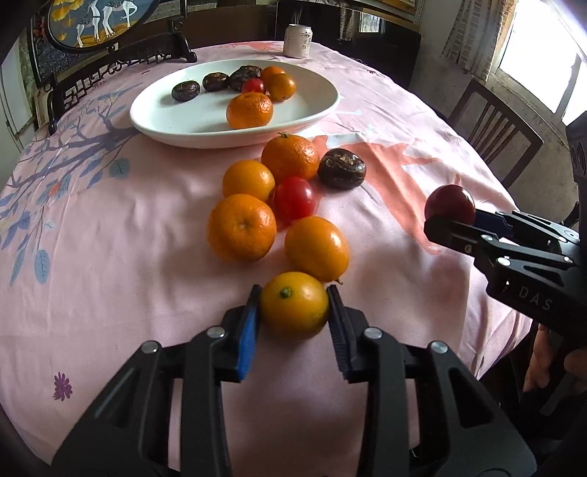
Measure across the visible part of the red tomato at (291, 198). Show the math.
True span: about 2.7 cm
Opposite edges: (274, 205), (313, 191)
Span in the image = sqrt((313 - 274)^2 + (205 - 191)^2) = 41 px
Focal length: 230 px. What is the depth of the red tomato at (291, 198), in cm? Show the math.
Depth = focal length * true span / span in the image = 230 * 2.7 / 41 = 15.1 cm
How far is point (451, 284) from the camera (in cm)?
13.6
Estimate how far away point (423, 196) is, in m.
0.192
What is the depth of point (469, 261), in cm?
14.8
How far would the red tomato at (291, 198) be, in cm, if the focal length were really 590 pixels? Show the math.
Depth = focal length * true span / span in the image = 590 * 2.7 / 41 = 38.9 cm
